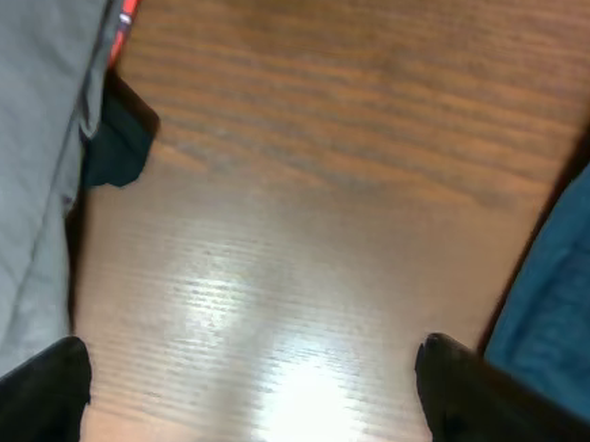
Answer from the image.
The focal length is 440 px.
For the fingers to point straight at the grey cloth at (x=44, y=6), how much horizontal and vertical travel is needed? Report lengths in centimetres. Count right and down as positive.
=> (-10.5, -6.4)
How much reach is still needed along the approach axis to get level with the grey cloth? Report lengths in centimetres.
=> 16.8
